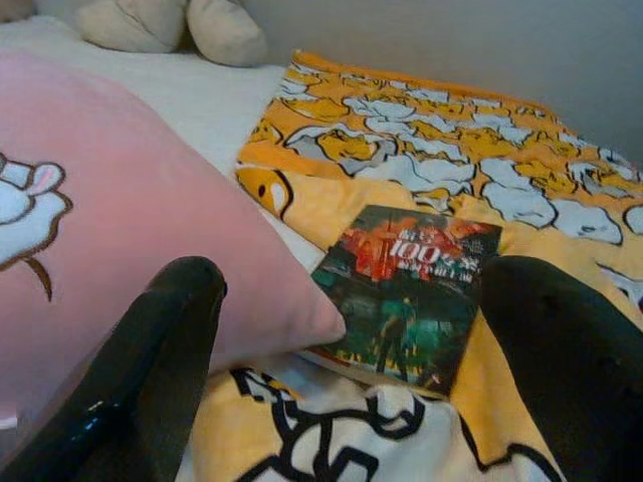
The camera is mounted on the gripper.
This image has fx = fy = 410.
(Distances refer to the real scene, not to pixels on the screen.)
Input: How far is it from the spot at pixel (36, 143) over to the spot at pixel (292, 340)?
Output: Approx. 18.2 cm.
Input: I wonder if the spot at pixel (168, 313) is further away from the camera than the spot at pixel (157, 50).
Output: No.
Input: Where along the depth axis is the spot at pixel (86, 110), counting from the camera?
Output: Approx. 27.5 cm.
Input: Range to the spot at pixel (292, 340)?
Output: Approx. 25.5 cm.
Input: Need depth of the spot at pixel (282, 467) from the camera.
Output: Approx. 18.7 cm.
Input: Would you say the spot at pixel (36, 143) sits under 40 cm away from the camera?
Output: Yes.
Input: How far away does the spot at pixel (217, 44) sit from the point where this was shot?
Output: Approx. 105.1 cm.
